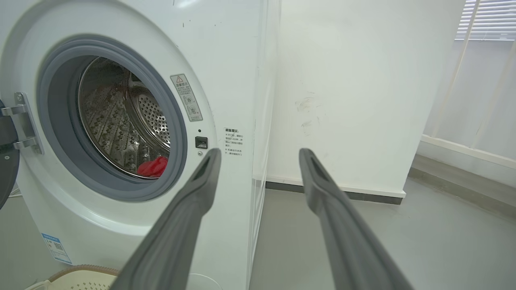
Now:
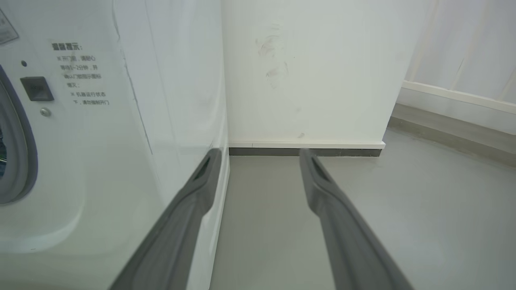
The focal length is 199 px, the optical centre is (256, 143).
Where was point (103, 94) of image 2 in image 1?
[240, 151]
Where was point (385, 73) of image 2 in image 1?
[404, 132]
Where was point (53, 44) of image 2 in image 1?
[226, 129]
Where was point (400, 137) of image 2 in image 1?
[423, 188]
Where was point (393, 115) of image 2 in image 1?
[415, 167]
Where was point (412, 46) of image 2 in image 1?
[427, 112]
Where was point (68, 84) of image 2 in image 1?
[226, 145]
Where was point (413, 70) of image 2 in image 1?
[436, 127]
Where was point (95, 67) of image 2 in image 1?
[241, 139]
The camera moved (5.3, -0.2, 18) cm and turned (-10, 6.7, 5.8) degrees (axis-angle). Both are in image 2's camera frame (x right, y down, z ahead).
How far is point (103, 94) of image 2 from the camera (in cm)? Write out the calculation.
Same point in image 1: (240, 151)
Lens distortion: small
Without the rotation = (240, 151) rotated by (10, -6.7, -5.8) degrees = (215, 119)
Shift in x = 215 - 103 = 112 px
Pixels from centre = 215 - 256 = -41 px
Depth = (focal length × move right - pixels from centre × move ahead) / shift = (199 × 5.3 - (-41) × 18) / 112 = (1054.7 - (-738)) / 112 = 1792.7 / 112 = 16.0 cm
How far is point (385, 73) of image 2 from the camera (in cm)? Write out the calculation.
Same point in image 1: (404, 132)
Lens distortion: small
Without the rotation = (404, 132) rotated by (10, -6.7, -5.8) degrees = (371, 85)
Shift in x = 371 - 385 = -14 px
Pixels from centre = 371 - 256 = 115 px
Depth = (focal length × move right - pixels from centre × move ahead) / shift = (199 × 5.3 - 115 × 18) / (-14) = (1054.7 - 2070) / (-14) = -1015.3 / (-14) = 72.5 cm
